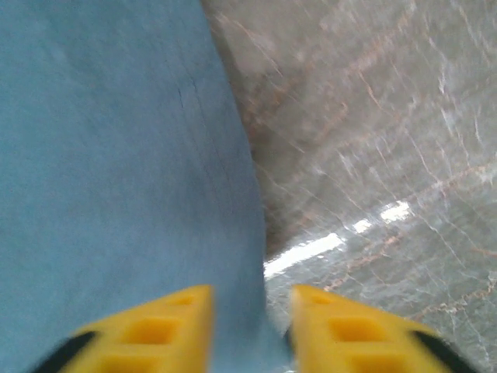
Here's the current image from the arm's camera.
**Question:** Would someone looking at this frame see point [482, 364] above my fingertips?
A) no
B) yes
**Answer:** A) no

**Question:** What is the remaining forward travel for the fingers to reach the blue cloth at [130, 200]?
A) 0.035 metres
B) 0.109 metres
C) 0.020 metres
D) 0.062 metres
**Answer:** D) 0.062 metres

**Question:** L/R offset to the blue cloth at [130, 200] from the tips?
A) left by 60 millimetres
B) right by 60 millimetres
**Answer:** A) left by 60 millimetres

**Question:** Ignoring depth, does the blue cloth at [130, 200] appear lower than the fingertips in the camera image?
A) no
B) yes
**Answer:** A) no

